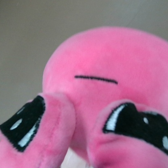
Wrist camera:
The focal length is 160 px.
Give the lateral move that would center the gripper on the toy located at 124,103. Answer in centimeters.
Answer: Around 2.5 cm to the right.
